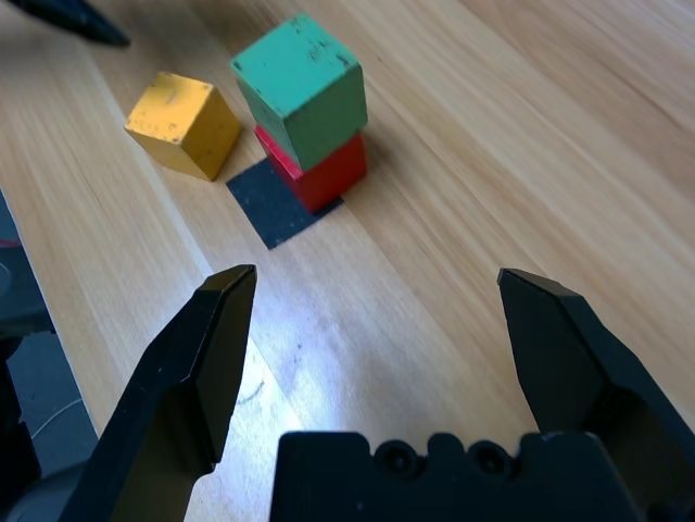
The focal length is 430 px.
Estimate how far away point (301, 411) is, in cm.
20.1
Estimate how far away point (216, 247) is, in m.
0.24
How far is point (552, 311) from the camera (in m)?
0.10
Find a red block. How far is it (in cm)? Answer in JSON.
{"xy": [317, 185], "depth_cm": 21.5}
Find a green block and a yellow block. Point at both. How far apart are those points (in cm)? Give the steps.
Green block: pixel (300, 81), depth ≈ 16.7 cm
Yellow block: pixel (181, 122), depth ≈ 21.9 cm
Gap across the image ≈ 6.6 cm
Depth gap = 21.9 − 16.7 = 5.2 cm
Total distance = √(gap across the image² + depth gap²) = √(6.6² + 5.2²) = 8.4 cm
